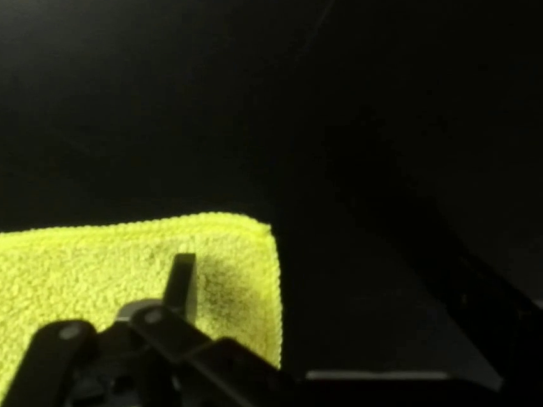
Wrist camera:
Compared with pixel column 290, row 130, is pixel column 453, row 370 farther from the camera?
Yes.
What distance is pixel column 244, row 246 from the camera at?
About 165 mm.
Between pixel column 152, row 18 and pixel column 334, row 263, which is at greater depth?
Pixel column 334, row 263.
